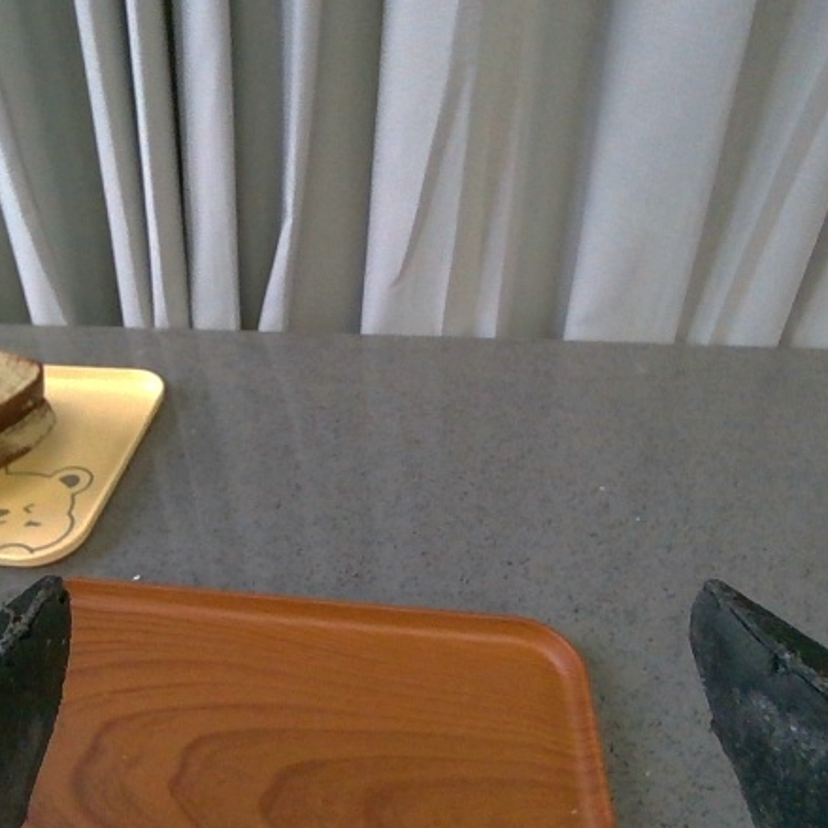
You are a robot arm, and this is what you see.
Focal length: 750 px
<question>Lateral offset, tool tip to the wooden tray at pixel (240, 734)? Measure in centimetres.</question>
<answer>That's 4.5 cm to the left.</answer>
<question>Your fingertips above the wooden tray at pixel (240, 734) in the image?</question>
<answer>Yes.</answer>
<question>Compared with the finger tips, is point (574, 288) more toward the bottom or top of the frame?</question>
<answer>Point (574, 288) is closer to the top edge than the finger tips.</answer>
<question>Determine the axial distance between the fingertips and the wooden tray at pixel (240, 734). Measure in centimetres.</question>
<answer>Around 15.9 cm forward.</answer>
